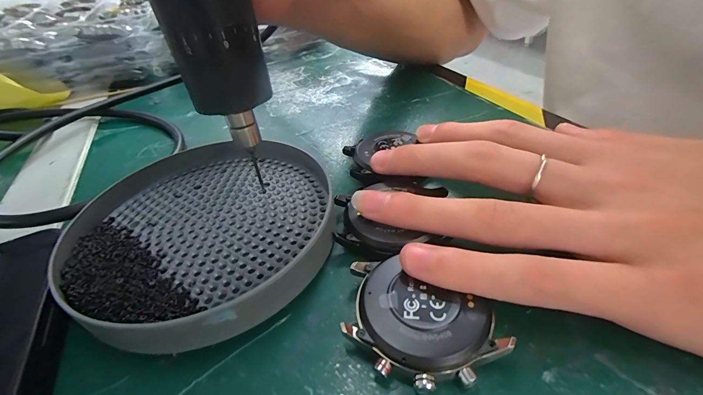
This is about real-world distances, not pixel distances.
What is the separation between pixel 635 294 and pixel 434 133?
11.0 cm

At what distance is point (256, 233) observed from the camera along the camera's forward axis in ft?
0.474

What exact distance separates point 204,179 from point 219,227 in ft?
0.141

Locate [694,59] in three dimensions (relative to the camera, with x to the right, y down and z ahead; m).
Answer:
(0.202, -0.082, 0.192)

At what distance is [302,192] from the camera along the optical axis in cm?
16.3

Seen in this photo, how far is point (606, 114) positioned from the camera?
9.83 inches

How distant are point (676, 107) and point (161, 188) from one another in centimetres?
32.2

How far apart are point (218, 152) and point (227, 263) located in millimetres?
82

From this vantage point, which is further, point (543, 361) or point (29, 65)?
point (29, 65)

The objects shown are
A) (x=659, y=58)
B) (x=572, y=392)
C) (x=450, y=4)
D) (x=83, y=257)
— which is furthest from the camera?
(x=450, y=4)

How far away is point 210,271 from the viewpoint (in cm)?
13.0

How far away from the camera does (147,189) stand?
6.92 inches

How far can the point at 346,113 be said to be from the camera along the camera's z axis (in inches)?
9.84

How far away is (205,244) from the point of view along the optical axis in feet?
0.466

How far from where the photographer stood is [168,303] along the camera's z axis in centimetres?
11.7

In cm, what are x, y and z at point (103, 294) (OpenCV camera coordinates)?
(-8.9, 3.5, 11.7)

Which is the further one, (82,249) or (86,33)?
(86,33)

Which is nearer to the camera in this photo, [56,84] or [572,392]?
[572,392]

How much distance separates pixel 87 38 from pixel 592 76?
44.4 cm

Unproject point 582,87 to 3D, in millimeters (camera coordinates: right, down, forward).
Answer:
(180, -86, 254)

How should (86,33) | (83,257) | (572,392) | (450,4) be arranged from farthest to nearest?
(86,33), (450,4), (83,257), (572,392)

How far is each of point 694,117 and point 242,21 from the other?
0.272 meters

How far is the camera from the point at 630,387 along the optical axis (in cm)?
9.3
